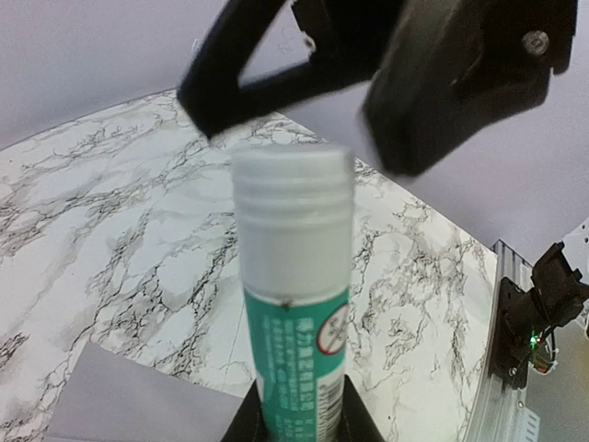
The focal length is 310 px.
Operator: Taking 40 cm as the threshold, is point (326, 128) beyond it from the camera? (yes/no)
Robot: Yes.
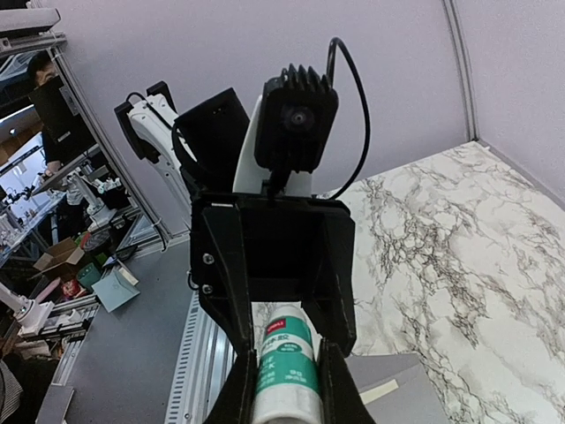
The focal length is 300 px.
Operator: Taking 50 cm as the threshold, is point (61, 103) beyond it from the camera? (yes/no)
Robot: Yes.
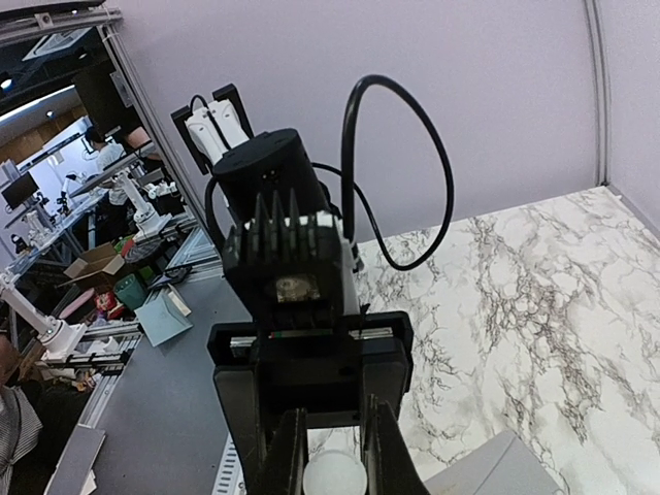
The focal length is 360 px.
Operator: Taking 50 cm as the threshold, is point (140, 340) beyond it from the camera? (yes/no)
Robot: Yes.
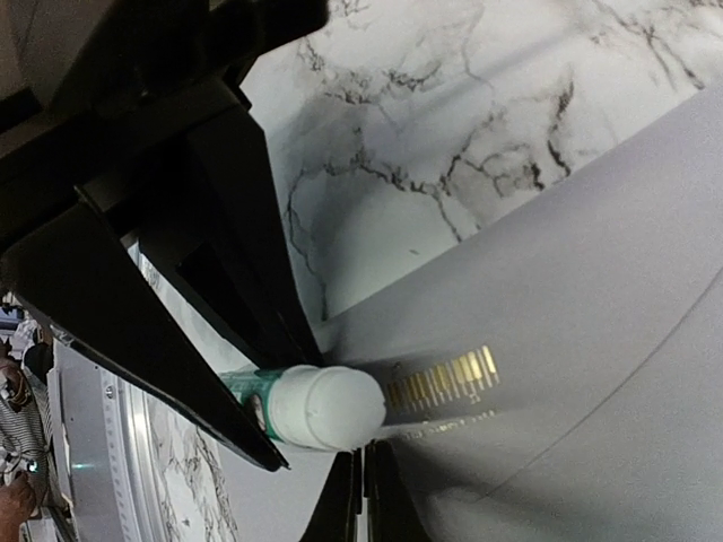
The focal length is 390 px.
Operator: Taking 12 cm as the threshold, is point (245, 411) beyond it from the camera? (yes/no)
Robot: No.
